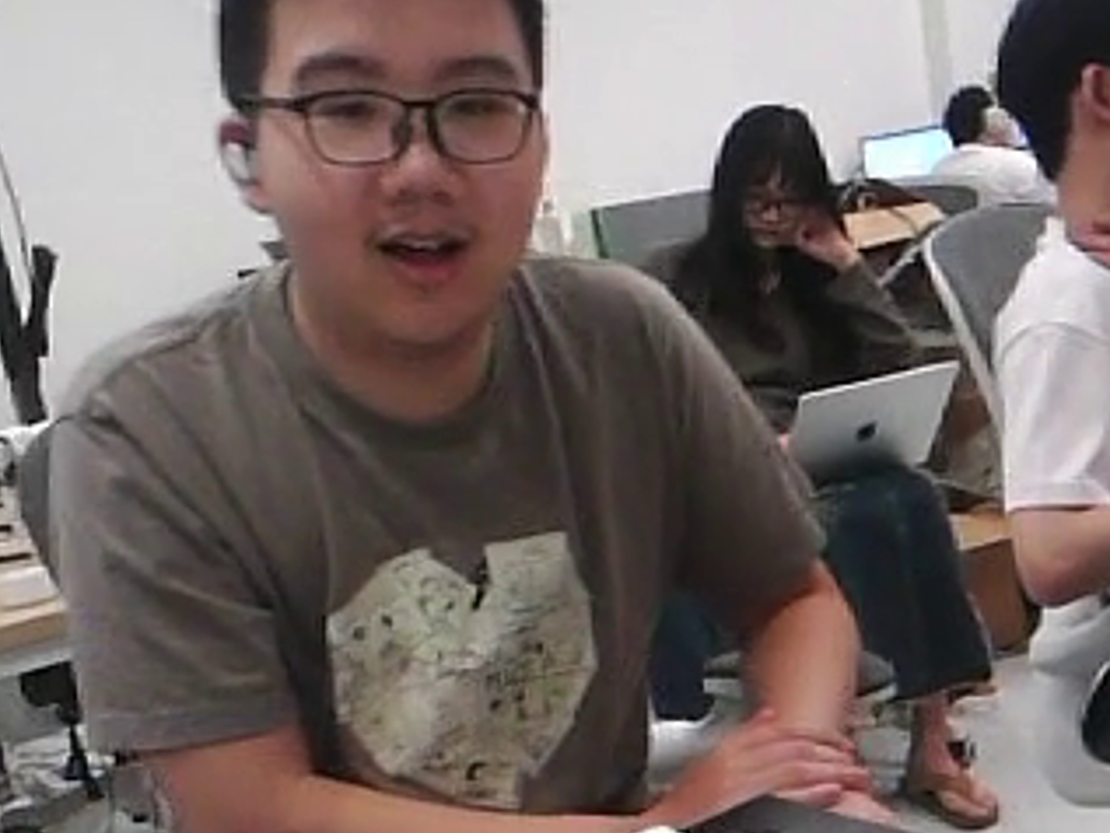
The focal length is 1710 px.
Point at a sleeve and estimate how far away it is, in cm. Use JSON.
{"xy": [173, 628], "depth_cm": 100.2}
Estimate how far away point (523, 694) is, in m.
1.091
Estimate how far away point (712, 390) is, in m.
1.152
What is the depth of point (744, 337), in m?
3.316
